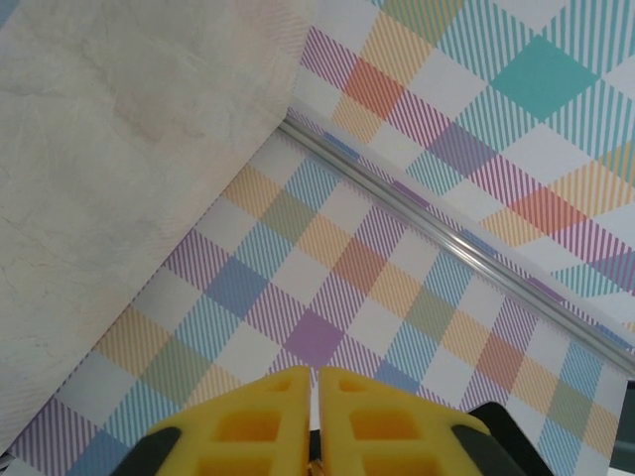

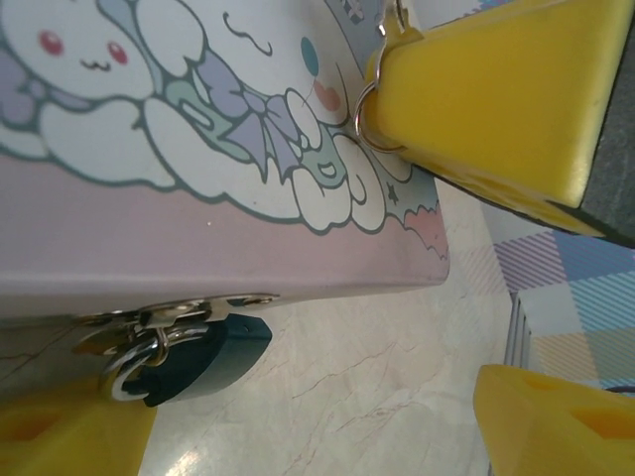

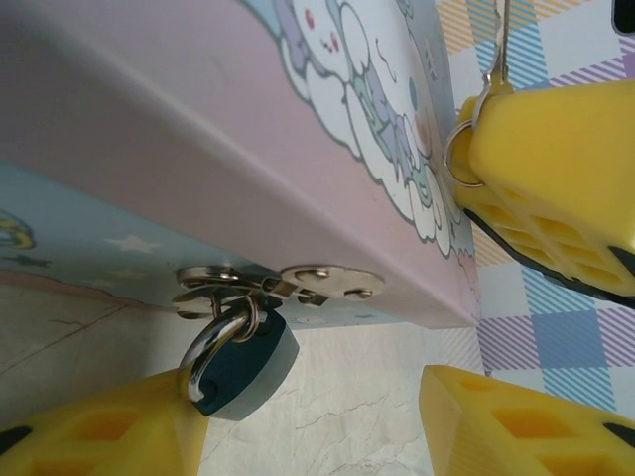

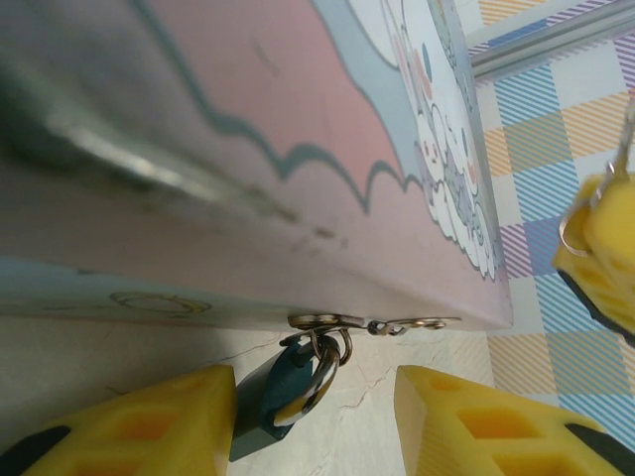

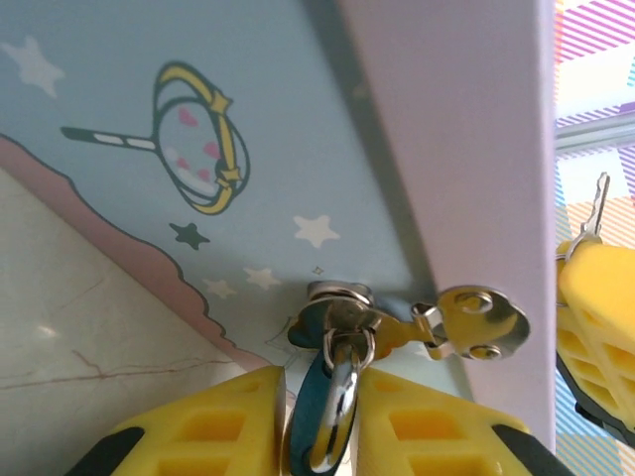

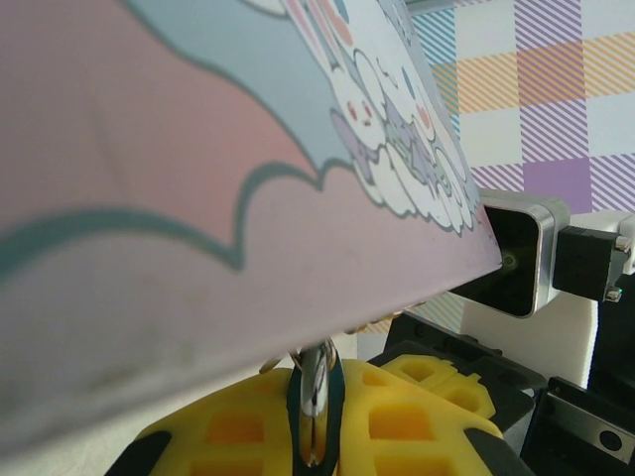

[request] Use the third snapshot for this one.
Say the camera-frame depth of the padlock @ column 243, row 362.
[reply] ~0.08m.
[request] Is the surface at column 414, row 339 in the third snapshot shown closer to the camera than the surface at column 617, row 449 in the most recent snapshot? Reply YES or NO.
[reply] NO.
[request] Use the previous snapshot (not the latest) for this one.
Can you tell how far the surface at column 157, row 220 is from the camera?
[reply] ~0.06m.
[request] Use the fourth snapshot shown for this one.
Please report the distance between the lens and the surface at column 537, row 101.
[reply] ~0.66m.
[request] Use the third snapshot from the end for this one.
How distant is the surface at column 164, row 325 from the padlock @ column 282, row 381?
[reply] ~0.03m.
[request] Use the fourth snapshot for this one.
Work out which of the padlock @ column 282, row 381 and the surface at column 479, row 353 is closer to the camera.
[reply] The padlock @ column 282, row 381.
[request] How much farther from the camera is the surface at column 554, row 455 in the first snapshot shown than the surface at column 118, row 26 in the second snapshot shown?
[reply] 0.73m.
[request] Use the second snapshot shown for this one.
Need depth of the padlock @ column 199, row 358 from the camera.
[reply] ~0.08m.
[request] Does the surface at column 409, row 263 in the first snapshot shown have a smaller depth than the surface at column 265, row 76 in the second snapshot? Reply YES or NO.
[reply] NO.
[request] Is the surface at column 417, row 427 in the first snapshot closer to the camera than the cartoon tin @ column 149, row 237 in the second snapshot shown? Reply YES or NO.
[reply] NO.
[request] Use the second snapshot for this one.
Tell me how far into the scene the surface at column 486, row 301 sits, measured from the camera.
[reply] ~0.46m.
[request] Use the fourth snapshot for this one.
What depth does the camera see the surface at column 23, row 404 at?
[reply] ~0.07m.
